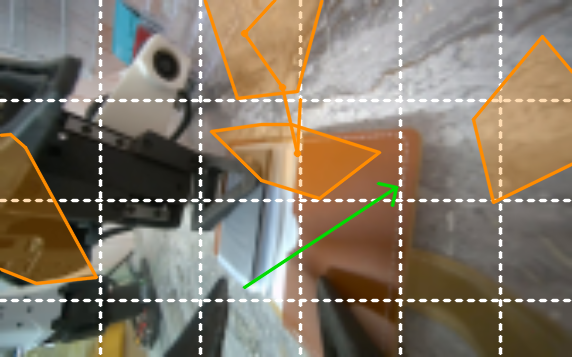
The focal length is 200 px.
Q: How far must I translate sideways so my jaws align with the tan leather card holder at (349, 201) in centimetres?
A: right 3.6 centimeters
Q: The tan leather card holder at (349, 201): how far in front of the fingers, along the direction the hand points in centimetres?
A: 1.3 centimeters
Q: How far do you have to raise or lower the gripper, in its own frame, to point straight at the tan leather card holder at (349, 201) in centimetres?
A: up 3.7 centimeters
